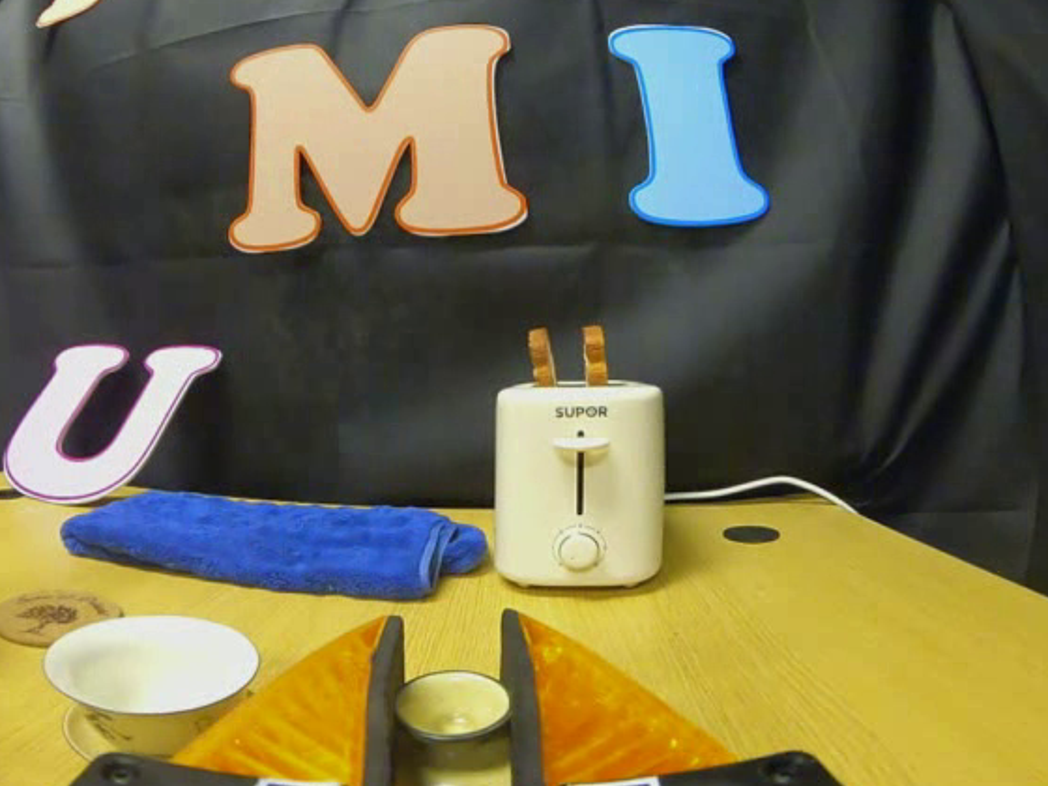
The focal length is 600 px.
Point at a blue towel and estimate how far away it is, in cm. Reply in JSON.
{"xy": [337, 551], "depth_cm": 47.6}
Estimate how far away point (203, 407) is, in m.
0.83
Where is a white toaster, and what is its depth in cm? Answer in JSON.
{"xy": [579, 453], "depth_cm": 43.0}
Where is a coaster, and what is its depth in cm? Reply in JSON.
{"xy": [38, 616], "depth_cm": 31.8}
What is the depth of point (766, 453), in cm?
67.4
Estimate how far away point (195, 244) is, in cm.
81.8
